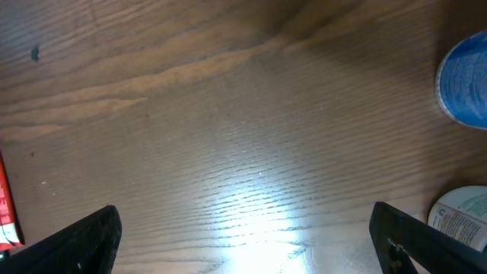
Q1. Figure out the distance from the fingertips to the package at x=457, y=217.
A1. Approximately 17.5 centimetres.

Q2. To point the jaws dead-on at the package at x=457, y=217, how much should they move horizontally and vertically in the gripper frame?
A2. Right by 15.4 centimetres, then down by 5.4 centimetres.

